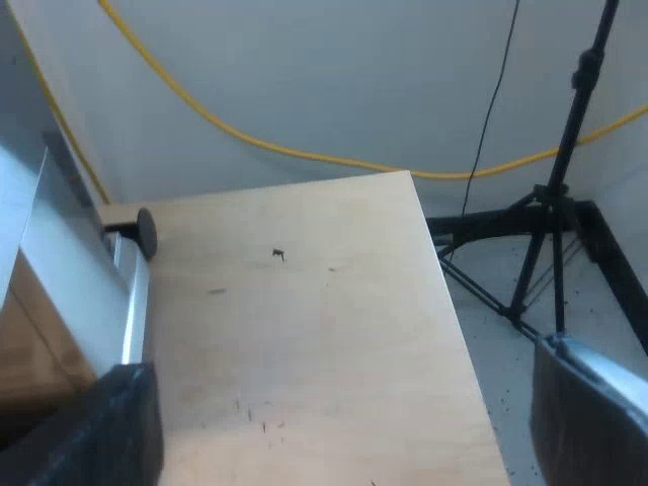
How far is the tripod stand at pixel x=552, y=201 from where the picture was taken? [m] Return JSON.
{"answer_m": 1.168}
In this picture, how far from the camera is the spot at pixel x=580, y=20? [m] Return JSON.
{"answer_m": 1.136}
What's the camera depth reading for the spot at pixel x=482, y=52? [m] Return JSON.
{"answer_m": 1.155}
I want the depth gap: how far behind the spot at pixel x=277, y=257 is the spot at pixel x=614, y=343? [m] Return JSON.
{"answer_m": 0.836}
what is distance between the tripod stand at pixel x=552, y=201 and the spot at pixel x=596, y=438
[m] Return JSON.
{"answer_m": 1.141}
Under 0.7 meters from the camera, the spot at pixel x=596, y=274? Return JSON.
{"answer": false}
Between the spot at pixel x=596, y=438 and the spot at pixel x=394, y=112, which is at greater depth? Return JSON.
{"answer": "spot at pixel x=394, y=112"}
